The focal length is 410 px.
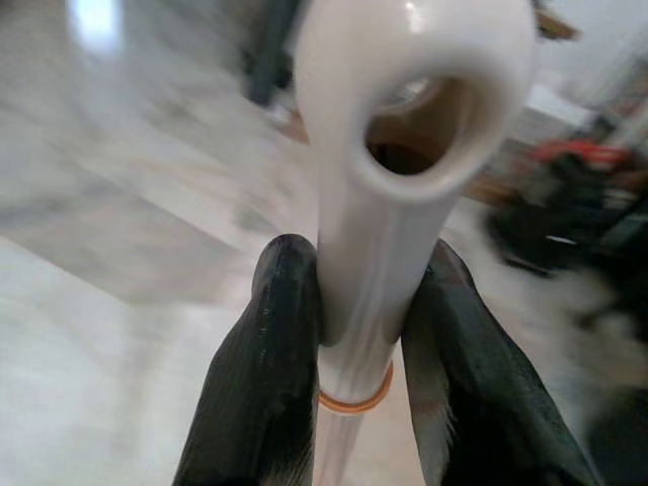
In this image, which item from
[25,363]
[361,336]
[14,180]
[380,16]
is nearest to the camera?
[380,16]

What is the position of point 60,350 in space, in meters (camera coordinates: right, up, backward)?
(-0.534, -0.217, -0.823)

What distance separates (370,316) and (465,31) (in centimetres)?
5.3

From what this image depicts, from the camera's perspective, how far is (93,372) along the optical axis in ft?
2.687

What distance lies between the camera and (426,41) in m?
0.065

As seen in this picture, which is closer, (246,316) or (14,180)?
(246,316)

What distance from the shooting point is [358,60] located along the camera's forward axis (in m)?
0.068

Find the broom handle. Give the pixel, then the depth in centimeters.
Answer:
(370, 254), 6.9 centimeters

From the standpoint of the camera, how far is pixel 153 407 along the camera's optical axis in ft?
2.661

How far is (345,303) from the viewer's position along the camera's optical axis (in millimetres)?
80

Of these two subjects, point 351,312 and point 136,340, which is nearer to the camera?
point 351,312

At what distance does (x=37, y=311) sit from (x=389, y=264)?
994 mm

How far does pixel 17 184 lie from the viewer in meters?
1.002

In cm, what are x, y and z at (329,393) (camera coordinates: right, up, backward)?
(0.1, -4.0, -10.9)

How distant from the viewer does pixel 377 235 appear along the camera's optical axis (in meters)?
0.066

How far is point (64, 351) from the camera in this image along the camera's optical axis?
824mm

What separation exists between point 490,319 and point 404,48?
4.6 cm

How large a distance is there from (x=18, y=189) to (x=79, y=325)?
1.323 feet
